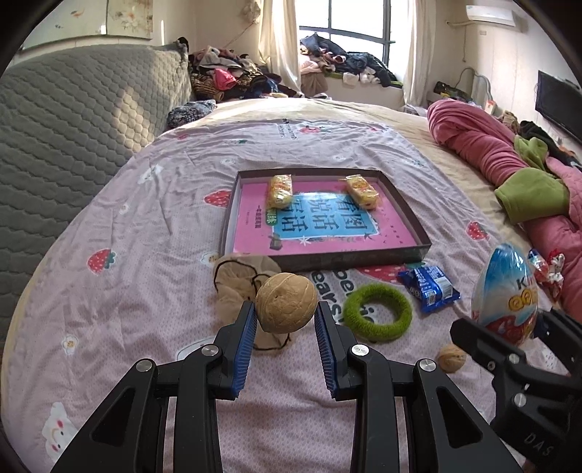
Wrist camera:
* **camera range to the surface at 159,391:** 6 cm
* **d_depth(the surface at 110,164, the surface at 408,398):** 50 cm
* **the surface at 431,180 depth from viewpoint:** 49 cm
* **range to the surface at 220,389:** 7 cm
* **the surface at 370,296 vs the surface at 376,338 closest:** The surface at 376,338
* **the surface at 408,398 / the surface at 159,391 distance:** 9 cm
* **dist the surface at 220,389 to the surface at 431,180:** 63 cm
